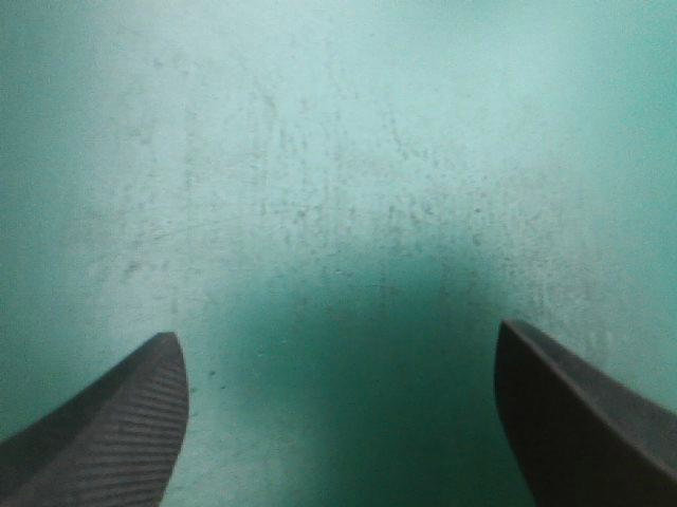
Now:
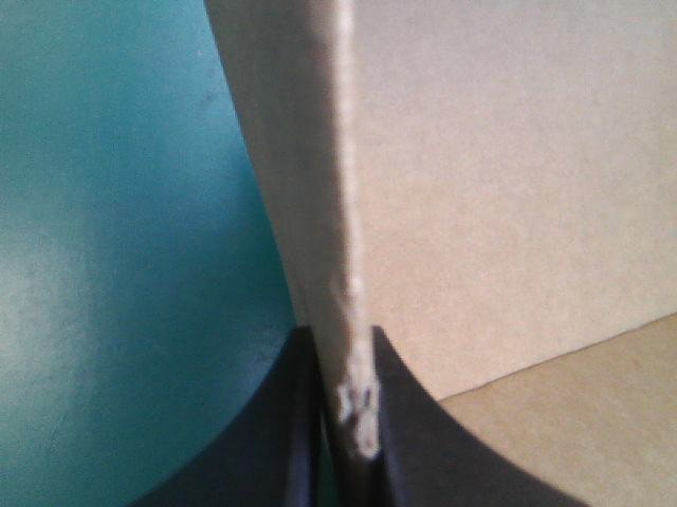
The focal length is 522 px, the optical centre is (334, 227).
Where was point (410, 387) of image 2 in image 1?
on the gripper
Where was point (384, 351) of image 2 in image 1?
on the gripper
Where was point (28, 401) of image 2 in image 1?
out of view
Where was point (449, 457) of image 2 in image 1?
on the gripper
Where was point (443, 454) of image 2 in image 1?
on the gripper
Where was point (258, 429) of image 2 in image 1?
on the gripper
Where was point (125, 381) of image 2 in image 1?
out of view
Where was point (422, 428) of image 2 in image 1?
on the gripper
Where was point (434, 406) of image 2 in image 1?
on the gripper
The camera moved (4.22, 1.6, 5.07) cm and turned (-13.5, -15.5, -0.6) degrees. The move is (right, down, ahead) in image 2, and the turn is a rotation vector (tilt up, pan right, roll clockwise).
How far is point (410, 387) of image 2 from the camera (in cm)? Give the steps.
Match in image 1: it moves with the camera, so can't triangulate
Depth by eye ≈ 8.9 cm
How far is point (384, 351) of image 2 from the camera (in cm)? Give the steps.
Match in image 1: it moves with the camera, so can't triangulate
Depth by eye ≈ 10.2 cm
